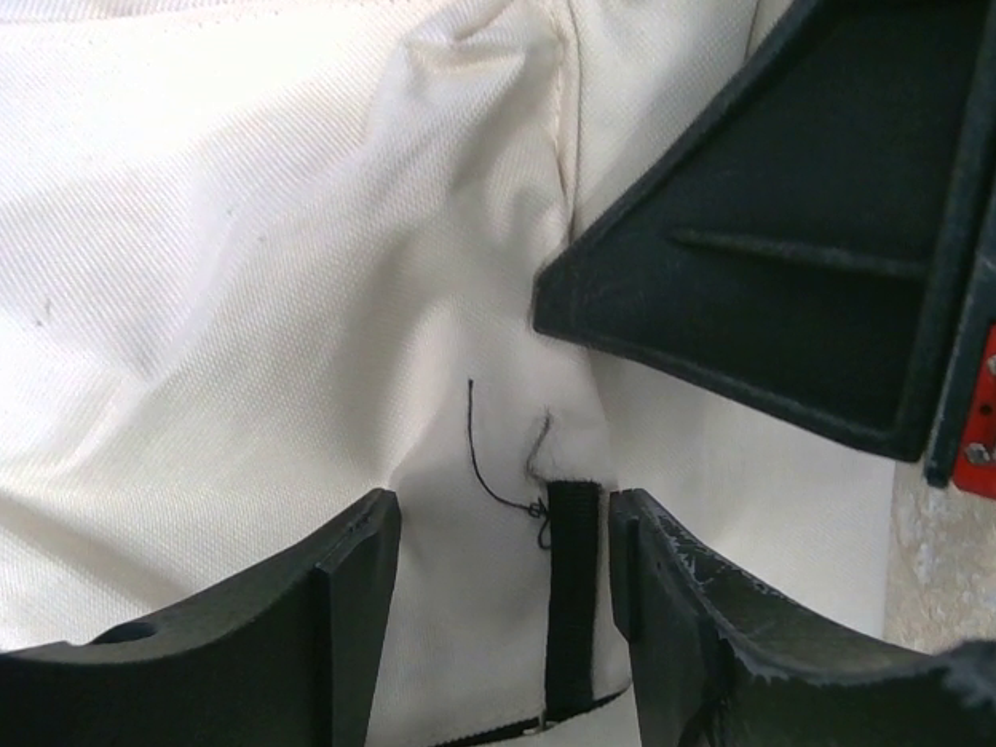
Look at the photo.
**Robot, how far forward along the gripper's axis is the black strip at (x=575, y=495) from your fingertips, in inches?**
0.3 inches

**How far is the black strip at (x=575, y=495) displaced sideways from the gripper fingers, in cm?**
1.4 centimeters right

